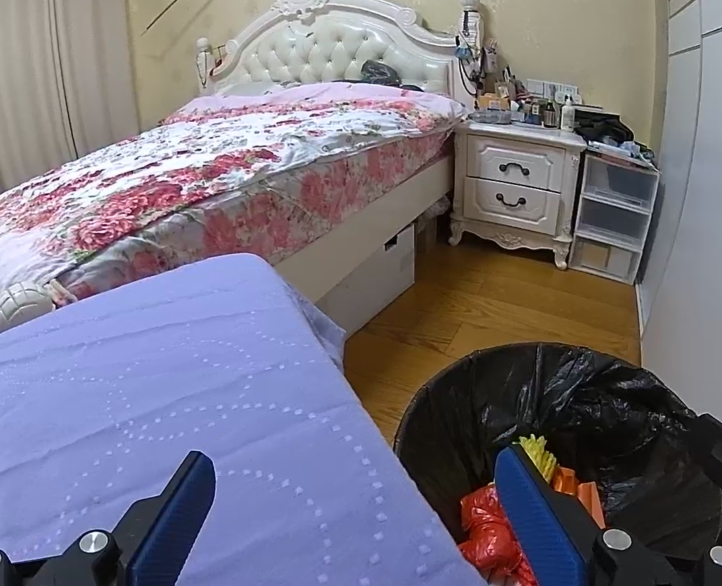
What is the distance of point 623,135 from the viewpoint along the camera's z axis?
4.295 feet

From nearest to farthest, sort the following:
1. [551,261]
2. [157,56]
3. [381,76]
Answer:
[551,261], [381,76], [157,56]

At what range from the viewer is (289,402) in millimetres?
215

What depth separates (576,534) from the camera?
0.222ft

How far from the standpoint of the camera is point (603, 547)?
0.198 feet

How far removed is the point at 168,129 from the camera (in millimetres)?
1834

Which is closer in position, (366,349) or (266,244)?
(266,244)

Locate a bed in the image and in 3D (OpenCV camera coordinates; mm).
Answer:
(227, 179), at (-247, -219, 732)

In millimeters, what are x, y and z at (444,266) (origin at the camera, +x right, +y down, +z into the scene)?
(341, -114, 1668)

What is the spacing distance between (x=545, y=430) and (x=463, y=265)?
1380 mm

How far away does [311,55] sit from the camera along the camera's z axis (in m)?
2.033

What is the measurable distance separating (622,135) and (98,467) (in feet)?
5.869

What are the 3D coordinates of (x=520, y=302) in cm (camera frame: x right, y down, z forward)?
(57.7, 2.3, 141.9)

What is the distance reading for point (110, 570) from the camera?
5.5cm

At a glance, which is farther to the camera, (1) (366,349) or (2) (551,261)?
(2) (551,261)

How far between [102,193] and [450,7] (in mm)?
1798

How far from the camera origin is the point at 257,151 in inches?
33.46

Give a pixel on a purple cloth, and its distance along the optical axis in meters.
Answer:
(113, 434), 0.197 meters

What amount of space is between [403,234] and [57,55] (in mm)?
2643
